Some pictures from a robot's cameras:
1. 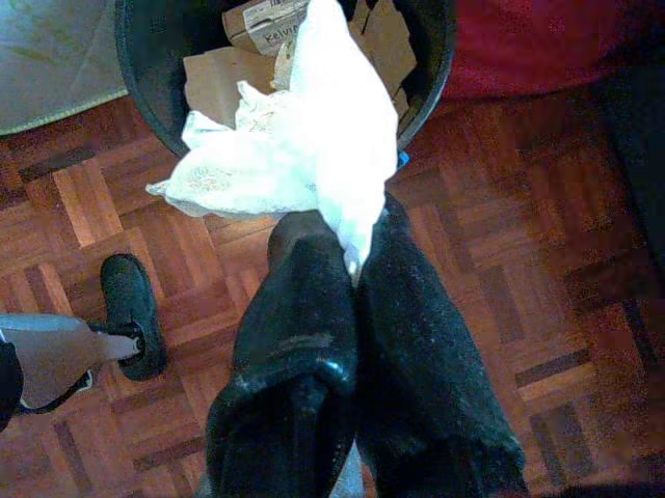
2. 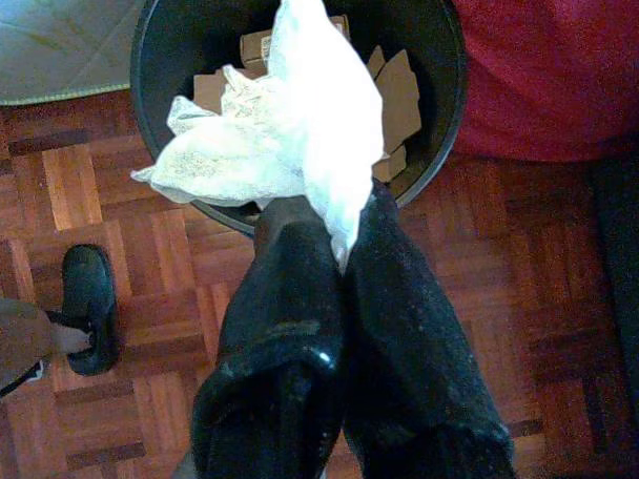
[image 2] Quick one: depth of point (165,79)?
40.4 cm

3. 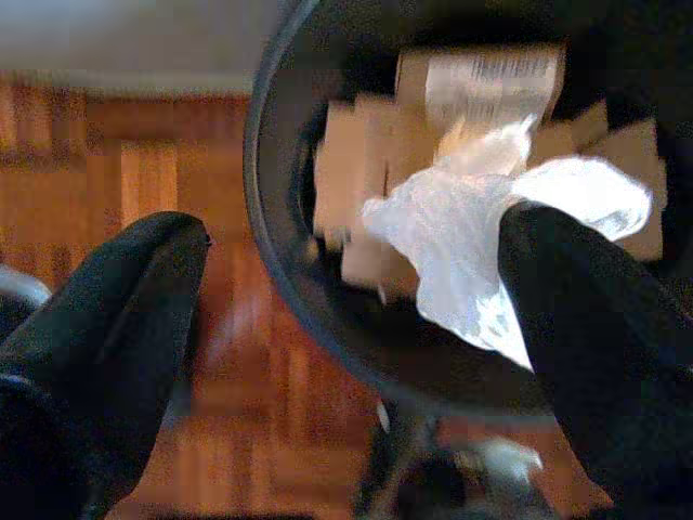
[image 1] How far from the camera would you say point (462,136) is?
63.0 cm

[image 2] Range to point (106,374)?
65.5 cm

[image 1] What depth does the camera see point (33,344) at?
34.4 cm

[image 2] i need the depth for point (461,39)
35.6 cm

